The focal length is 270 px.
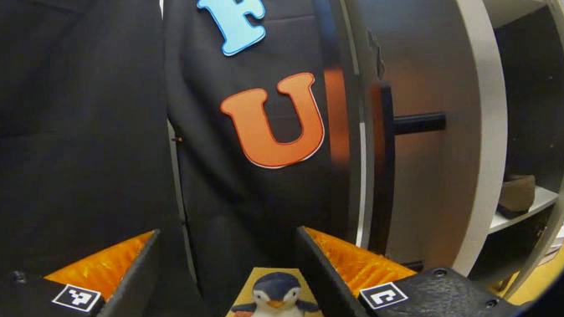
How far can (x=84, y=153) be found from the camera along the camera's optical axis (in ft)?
2.224

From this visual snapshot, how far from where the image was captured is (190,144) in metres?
1.125

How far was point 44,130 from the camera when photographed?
522 mm

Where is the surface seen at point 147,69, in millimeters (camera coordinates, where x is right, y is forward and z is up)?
(-549, 940, 410)

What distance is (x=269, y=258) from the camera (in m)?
1.262

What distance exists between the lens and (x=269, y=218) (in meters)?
1.198

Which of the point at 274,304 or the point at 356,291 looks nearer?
the point at 356,291

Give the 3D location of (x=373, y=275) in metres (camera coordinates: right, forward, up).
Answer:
(0.043, 0.106, -0.061)

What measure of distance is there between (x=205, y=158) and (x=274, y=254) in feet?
2.080

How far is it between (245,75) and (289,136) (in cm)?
34.6

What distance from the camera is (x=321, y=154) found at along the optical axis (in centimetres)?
109.6

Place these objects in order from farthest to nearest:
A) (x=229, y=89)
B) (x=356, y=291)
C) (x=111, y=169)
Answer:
(x=229, y=89) → (x=111, y=169) → (x=356, y=291)

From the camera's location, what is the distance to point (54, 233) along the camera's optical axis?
54.8 centimetres

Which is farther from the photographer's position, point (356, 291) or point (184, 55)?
point (184, 55)

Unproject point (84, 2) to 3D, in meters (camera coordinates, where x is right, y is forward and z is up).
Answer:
(-0.629, 0.544, 0.557)

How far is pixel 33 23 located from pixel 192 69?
28.83 inches

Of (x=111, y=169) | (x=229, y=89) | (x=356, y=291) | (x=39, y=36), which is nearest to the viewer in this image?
(x=356, y=291)

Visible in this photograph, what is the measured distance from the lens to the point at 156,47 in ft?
3.190

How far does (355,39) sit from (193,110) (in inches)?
36.62

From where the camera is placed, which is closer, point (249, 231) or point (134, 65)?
point (134, 65)

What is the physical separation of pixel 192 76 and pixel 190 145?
1.160 feet

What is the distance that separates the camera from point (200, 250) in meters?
1.264

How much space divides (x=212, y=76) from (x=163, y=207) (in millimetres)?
695
